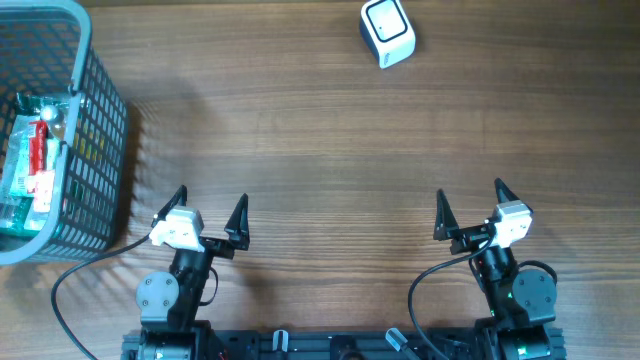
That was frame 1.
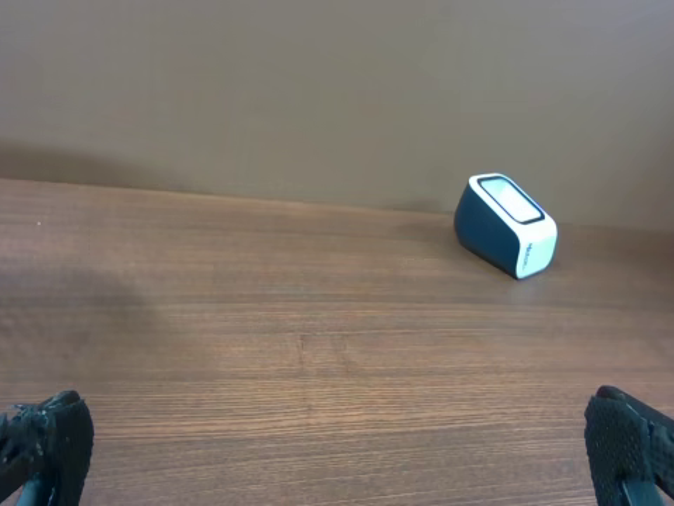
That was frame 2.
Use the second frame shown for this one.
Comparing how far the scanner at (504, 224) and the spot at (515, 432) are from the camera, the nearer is the spot at (515, 432).
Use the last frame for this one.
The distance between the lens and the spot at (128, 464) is 0.263 m.
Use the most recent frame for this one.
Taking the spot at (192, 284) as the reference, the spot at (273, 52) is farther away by 0.101 m.
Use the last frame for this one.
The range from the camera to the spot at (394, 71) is 0.562 m.
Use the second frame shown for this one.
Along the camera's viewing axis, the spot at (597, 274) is 0.590 m out.
